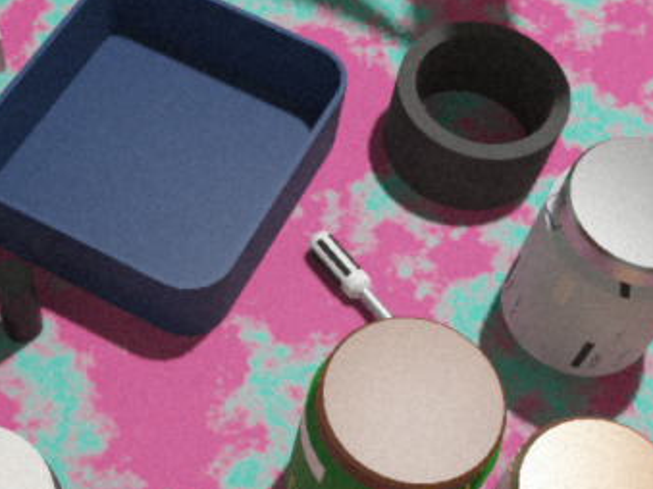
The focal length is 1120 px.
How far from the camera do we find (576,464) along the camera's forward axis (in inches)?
20.86

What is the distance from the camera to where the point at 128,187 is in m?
0.62

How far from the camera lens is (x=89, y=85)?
65.5 centimetres

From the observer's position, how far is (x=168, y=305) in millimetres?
554

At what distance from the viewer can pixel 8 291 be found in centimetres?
52.5

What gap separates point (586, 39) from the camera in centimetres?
72.4

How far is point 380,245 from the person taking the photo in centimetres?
62.4
